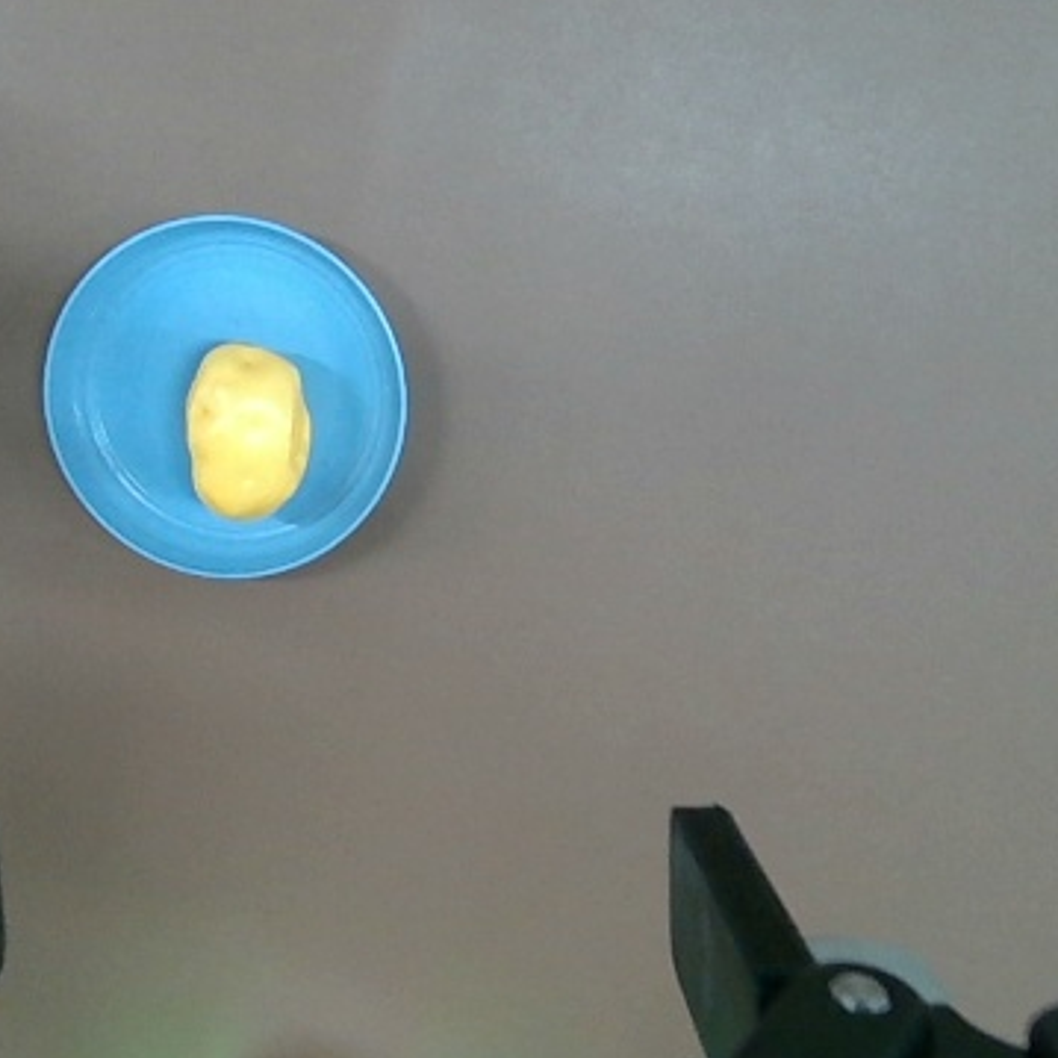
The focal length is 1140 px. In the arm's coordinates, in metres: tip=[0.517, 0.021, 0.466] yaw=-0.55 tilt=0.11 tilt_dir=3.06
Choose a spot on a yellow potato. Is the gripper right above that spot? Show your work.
Yellow potato: at (249, 422)
Where the gripper would land: (464, 382)
Error right in the image ≈ -0.107 m
Error up in the image ≈ -0.013 m
Image right, in the arm's axes = (cos(yaw), sin(yaw)) = (cos(-0.55), sin(-0.55)) = (0.853, -0.523)
Image up, in the arm's axes = (-sin(yaw), cos(yaw)) = (0.523, 0.853)
Move = error right * image right + error up * image up = -0.107 * (0.853, -0.523) + (-0.013) * (0.523, 0.853) = (-0.098, 0.045) m
Target = tip + move = (0.517, 0.021) + (-0.098, 0.045) = (0.419, 0.066) m
Length of the move = sqrt((-0.098)^2 + 0.045^2) = 0.108 m
Lined up (within 0.02 m)? 0.108 >= 0.02, so no
